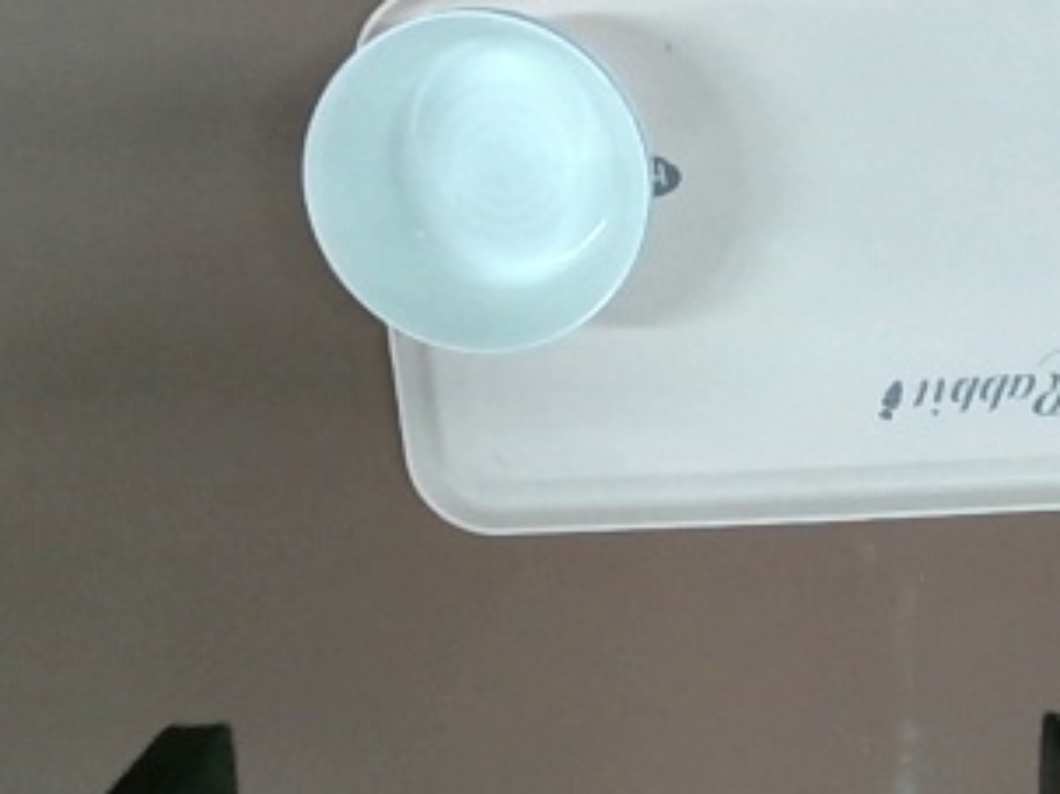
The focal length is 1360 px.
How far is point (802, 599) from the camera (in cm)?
55.9
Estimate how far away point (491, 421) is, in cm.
54.2
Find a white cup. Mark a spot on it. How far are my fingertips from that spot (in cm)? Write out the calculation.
Where the fingertips would meet: pixel (646, 744), depth ~ 16.4 cm
White cup: pixel (484, 173), depth ~ 50.2 cm
Forward = object depth - fingertip depth = 50.2 - 16.4 = 33.8 cm
Right of the fingertips ~ -8.1 cm
Down from the fingertips ~ -8.4 cm
Distance = sqrt(forward**2 + right**2 + down**2) = sqrt(33.8**2 + (-8.1)**2 + (-8.4)**2) = 35.8 cm
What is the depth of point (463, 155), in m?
0.500
